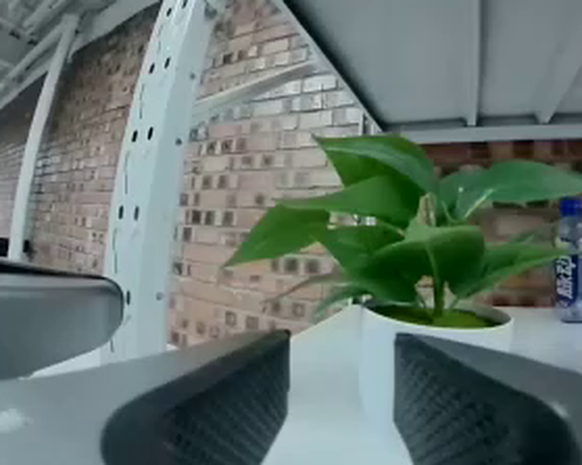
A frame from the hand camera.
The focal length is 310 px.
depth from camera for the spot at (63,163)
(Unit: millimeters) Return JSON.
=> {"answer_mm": 1711}
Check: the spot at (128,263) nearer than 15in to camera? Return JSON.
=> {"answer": true}
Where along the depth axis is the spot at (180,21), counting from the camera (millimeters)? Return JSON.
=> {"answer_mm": 224}
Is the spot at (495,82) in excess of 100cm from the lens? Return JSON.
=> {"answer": false}
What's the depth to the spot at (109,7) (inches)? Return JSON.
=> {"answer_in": 69.7}
